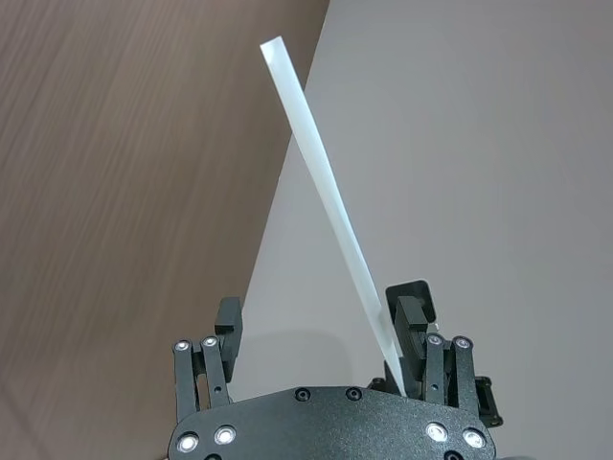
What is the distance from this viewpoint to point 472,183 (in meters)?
0.726

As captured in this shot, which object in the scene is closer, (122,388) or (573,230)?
(122,388)

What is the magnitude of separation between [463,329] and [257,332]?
1.344ft

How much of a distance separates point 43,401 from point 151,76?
0.364 m

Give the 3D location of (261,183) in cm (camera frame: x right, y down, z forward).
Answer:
(-8.9, -9.9, 77.3)

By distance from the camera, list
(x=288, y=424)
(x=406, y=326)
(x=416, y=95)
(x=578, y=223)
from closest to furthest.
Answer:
(x=288, y=424) → (x=406, y=326) → (x=578, y=223) → (x=416, y=95)

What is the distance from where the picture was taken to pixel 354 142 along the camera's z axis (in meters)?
0.817

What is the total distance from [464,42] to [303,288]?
623mm

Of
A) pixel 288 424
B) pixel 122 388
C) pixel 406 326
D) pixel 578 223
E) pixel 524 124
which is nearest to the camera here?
pixel 288 424

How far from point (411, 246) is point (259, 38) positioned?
0.473 m

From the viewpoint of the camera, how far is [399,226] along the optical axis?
759mm

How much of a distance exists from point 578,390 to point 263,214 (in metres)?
0.641

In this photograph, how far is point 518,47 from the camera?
751 millimetres

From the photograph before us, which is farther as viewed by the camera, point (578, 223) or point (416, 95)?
point (416, 95)

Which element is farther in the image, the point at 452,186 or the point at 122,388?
the point at 452,186

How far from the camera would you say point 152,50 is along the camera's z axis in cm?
41.5

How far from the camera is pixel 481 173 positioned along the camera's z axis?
2.377 ft

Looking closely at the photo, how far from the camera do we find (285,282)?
80.8cm

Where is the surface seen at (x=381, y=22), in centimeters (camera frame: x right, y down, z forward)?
(17.6, -48.4, 86.6)

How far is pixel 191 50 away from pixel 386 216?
471mm

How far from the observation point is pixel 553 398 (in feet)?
1.983

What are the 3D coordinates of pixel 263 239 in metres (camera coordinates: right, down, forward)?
(-0.093, 0.016, 0.837)

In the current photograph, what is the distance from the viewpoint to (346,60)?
871 mm
